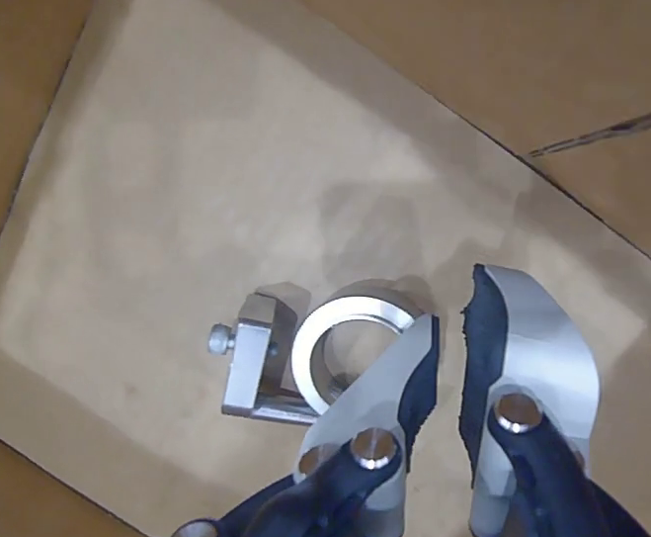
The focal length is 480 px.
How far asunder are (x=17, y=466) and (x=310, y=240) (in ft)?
0.553

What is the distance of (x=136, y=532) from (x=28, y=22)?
200mm

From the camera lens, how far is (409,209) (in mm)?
155

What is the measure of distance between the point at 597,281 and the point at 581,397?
6.9cm

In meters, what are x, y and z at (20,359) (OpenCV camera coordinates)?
(-0.123, 0.037, 0.214)

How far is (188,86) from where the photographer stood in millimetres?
169

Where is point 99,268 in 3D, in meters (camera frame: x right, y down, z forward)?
(-0.082, 0.001, 0.193)

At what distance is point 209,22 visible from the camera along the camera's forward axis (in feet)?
0.536

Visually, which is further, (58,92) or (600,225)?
(58,92)

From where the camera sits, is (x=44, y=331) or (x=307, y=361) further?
(x=44, y=331)

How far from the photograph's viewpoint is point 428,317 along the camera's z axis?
0.121 m

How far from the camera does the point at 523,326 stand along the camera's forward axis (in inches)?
3.77

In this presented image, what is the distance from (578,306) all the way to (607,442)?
53 mm

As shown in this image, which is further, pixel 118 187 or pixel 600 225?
pixel 118 187

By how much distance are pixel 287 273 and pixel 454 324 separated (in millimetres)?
61

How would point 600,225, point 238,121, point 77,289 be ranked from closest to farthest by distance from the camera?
point 600,225 < point 238,121 < point 77,289

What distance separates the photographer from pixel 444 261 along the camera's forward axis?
154 mm

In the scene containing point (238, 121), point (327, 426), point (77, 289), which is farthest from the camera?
point (77, 289)

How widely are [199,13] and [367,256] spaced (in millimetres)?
92

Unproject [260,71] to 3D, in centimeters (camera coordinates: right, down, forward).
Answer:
(-2.0, -6.2, 16.1)

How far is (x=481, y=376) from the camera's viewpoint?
101 millimetres

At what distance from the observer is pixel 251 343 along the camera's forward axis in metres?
0.157

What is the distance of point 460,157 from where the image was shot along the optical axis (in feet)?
0.484
